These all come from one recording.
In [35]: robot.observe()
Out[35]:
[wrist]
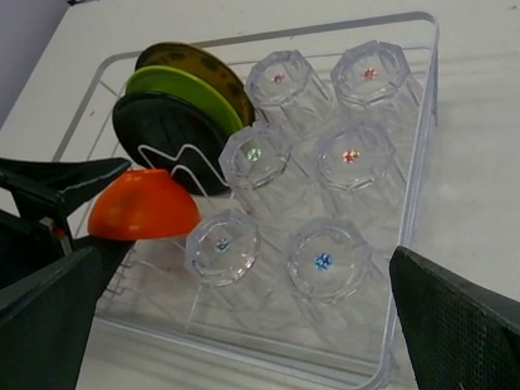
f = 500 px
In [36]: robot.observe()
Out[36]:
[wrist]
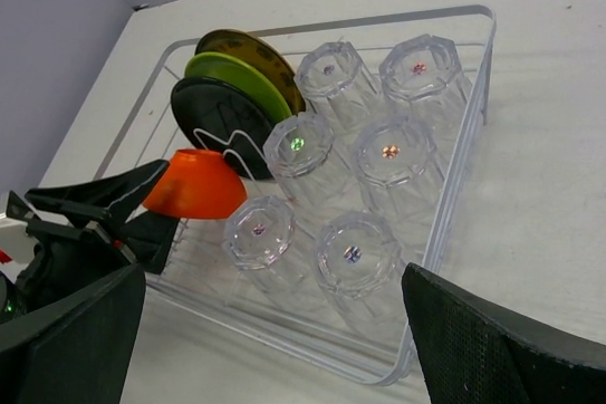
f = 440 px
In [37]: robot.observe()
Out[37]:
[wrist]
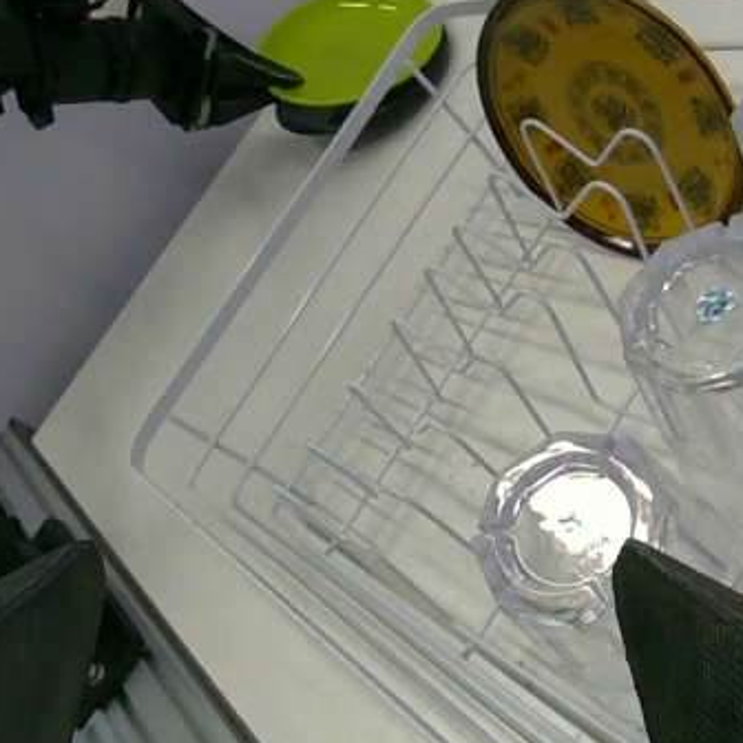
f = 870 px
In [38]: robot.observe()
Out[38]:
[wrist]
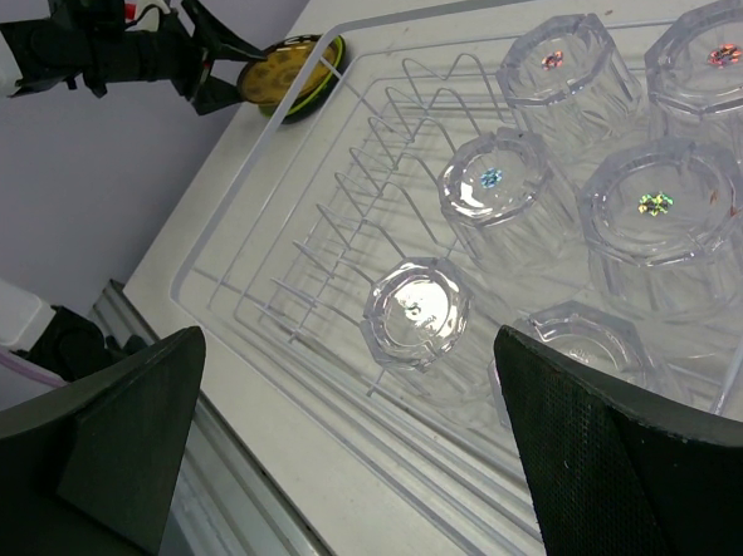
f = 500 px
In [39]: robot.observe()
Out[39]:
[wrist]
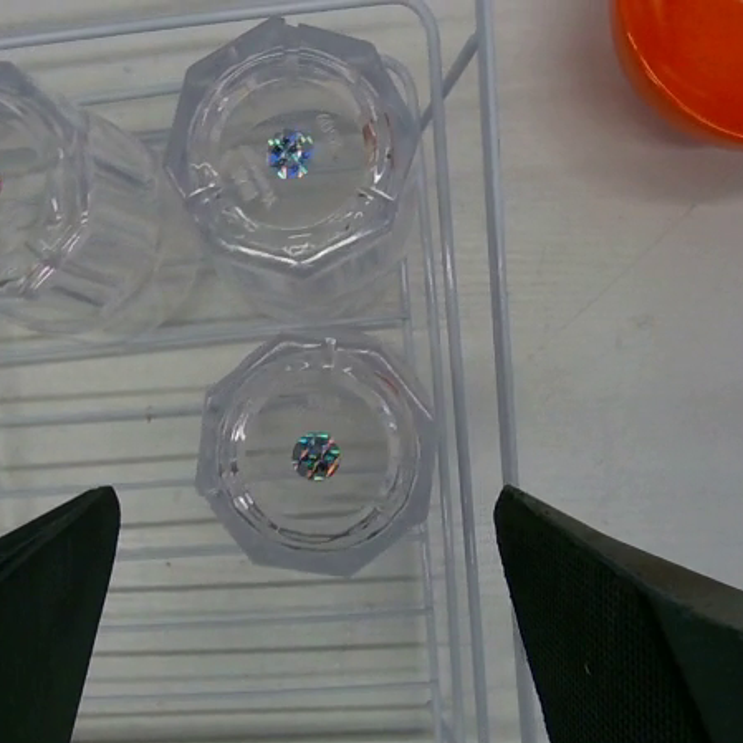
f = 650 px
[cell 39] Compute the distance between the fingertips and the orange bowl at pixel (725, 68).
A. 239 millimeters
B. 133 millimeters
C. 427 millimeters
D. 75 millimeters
A. 239 millimeters
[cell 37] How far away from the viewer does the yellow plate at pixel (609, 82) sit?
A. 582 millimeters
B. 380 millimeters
B. 380 millimeters
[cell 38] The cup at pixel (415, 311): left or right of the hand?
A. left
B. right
B. right
